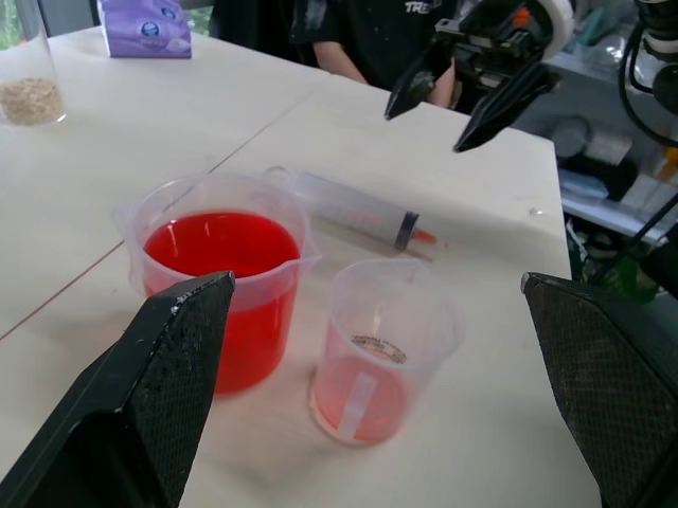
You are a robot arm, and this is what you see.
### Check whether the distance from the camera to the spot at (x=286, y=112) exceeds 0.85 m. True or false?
false

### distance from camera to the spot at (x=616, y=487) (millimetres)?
67

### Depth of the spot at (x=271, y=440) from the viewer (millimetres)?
234

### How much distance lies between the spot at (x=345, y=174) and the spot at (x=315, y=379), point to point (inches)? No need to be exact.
10

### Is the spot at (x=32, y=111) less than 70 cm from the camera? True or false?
true

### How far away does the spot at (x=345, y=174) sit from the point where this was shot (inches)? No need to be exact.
18

